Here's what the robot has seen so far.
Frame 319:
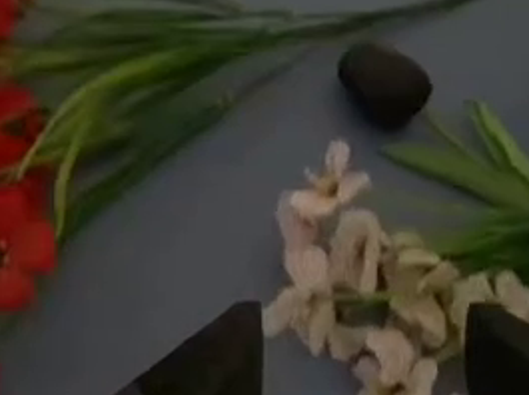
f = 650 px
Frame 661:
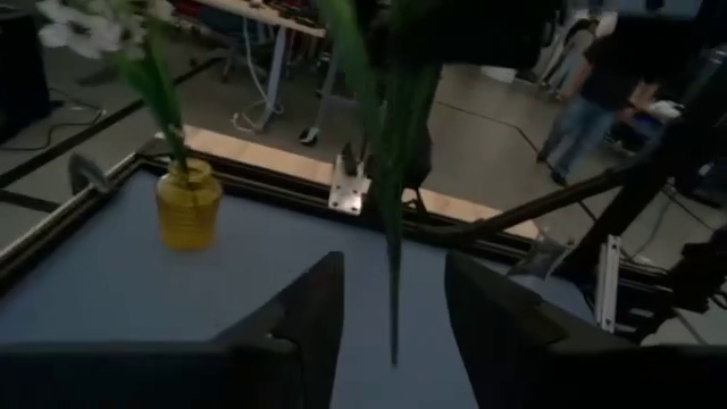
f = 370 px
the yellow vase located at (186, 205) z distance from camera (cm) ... 41.2
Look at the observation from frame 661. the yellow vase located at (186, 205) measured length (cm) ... 11.0
